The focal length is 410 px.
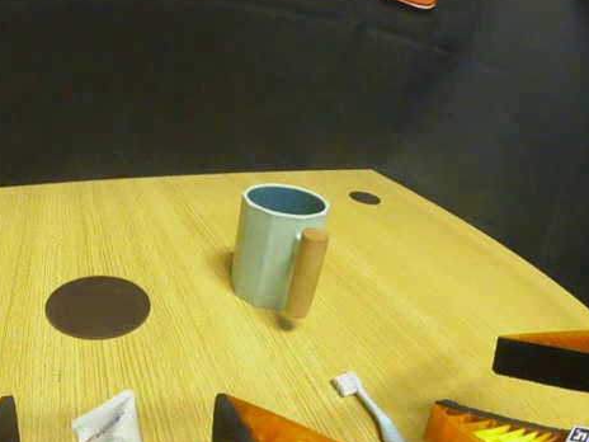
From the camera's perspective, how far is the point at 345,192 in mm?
652

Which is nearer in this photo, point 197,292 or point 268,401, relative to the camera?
point 268,401

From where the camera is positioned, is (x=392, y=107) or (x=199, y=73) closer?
(x=199, y=73)

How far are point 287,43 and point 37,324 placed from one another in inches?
20.77

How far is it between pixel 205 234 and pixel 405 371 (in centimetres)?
26.8

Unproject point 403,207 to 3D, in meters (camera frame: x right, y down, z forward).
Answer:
(0.182, -0.025, 0.655)

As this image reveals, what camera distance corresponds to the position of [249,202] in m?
0.31

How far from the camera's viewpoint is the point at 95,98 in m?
0.46

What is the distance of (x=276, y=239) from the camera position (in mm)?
311

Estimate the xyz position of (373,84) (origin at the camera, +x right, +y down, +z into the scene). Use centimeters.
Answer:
(15.8, -25.7, 67.0)

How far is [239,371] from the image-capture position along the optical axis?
0.27 metres

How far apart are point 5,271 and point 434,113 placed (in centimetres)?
77.2

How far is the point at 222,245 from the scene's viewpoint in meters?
0.42

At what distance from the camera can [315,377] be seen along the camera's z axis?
10.94 inches

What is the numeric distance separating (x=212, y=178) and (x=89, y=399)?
0.45 metres

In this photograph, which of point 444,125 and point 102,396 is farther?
point 444,125

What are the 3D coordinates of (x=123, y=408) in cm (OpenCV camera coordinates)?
(-8.9, 12.6, 19.9)

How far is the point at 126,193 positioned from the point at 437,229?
1.504ft

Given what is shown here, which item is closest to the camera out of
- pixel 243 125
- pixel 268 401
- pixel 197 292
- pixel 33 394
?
pixel 33 394

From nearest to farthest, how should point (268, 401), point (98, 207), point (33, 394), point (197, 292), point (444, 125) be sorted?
point (33, 394), point (268, 401), point (197, 292), point (98, 207), point (444, 125)

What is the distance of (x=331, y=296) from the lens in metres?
0.38

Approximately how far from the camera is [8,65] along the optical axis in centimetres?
36.7

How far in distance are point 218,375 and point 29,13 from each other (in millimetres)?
479
